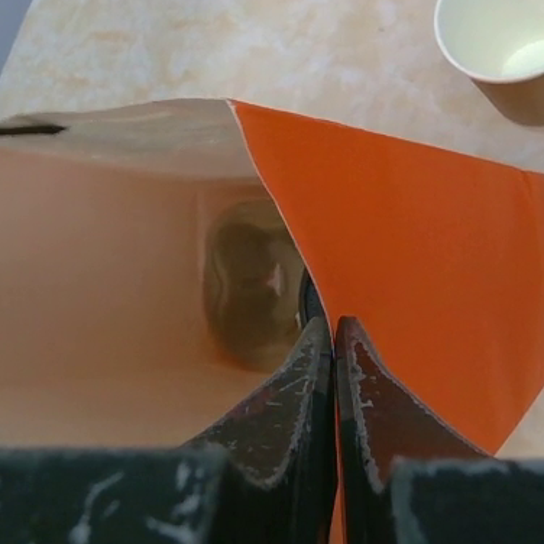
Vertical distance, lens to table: 37.2 cm
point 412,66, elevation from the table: 0.0 cm
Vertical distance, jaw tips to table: 24.0 cm
